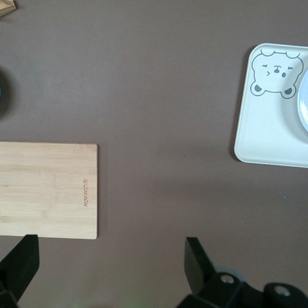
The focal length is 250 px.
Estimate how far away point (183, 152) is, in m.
0.592
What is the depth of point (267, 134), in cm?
58.0
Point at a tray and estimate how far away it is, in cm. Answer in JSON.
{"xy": [272, 128], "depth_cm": 57.8}
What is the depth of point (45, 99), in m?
0.575
